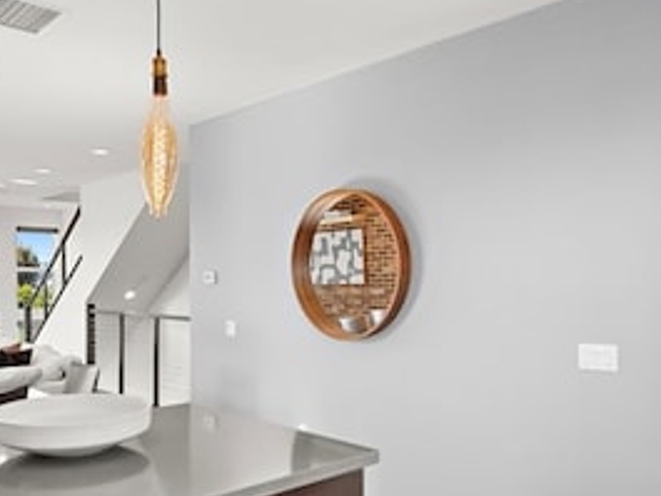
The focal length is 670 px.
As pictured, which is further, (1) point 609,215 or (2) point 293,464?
(1) point 609,215

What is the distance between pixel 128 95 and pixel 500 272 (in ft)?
8.50

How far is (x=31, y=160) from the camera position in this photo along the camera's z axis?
254 inches

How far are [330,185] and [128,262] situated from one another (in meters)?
3.73

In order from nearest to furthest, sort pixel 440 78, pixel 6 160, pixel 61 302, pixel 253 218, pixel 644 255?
pixel 644 255 < pixel 440 78 < pixel 253 218 < pixel 6 160 < pixel 61 302

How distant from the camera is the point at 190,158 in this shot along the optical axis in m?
5.17

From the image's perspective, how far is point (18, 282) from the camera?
32.6ft

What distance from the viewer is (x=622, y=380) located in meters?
2.78

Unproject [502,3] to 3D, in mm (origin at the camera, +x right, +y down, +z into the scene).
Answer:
(729, -1042, 3057)

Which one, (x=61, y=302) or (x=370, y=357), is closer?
(x=370, y=357)

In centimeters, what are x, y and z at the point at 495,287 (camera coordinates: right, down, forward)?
(76, 20, 321)

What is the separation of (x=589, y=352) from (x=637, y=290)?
0.32 m

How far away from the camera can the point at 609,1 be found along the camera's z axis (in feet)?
9.55

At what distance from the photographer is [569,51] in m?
3.02

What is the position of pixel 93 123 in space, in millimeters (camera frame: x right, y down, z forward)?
(-1786, -915, 4973)

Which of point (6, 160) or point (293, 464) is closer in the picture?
point (293, 464)

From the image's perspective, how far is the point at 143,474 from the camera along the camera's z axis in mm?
1705

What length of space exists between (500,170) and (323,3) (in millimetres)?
1103

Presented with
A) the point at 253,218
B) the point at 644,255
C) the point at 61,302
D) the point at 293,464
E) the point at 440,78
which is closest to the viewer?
the point at 293,464

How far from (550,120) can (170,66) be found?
77.5 inches

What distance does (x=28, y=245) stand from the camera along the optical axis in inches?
408

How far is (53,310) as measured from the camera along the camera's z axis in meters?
8.18

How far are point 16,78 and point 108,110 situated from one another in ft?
2.67
